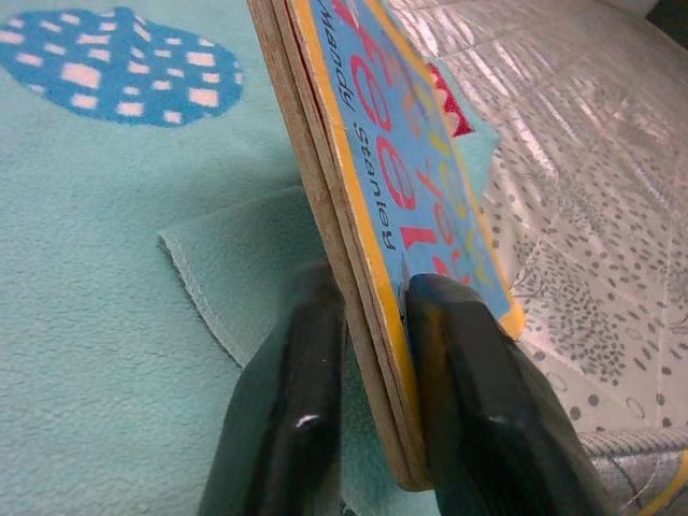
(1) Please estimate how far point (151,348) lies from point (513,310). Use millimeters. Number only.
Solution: 176
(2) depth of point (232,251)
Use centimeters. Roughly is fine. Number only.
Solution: 18
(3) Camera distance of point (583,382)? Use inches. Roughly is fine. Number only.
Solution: 9
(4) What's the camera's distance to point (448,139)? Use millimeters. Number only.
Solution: 255
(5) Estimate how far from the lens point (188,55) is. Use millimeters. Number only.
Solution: 283
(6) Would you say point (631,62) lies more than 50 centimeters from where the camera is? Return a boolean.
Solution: true
